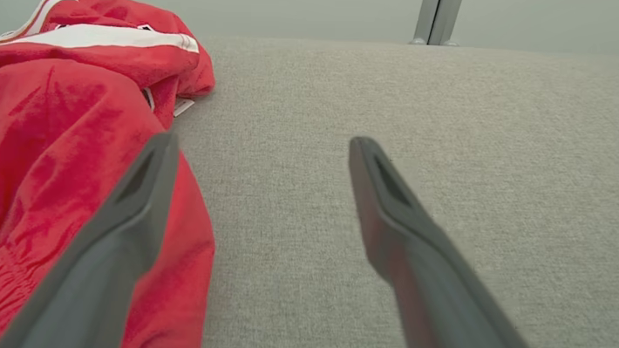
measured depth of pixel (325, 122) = 34.3 cm
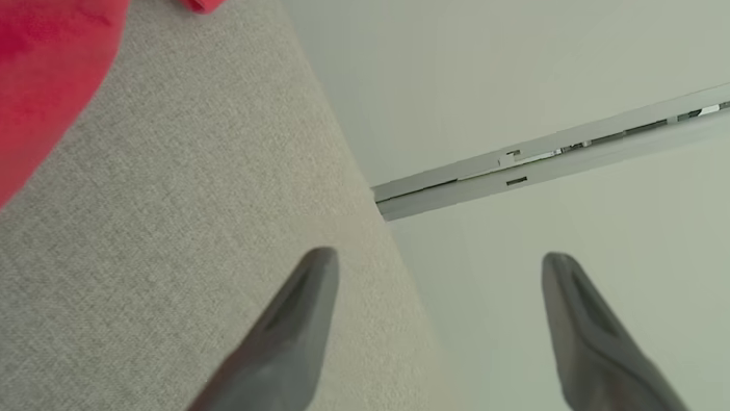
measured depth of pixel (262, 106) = 33.6 cm
